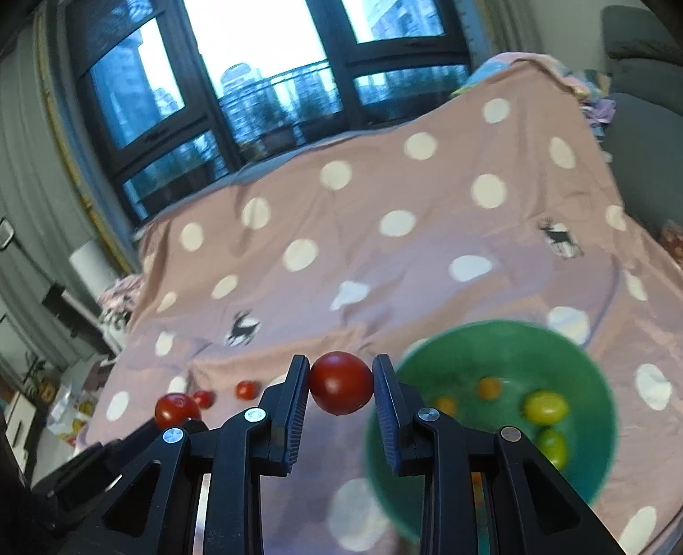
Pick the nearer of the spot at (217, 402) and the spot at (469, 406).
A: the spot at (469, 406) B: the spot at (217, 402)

A: the spot at (469, 406)

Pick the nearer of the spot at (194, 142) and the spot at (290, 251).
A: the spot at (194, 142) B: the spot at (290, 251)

B: the spot at (290, 251)

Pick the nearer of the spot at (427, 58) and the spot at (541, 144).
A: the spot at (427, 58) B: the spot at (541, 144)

B: the spot at (541, 144)

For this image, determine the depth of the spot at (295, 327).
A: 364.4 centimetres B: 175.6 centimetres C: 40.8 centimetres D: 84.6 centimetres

C: 40.8 centimetres

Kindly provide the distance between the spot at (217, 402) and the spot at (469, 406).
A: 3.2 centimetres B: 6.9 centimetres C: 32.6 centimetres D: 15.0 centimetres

C: 32.6 centimetres

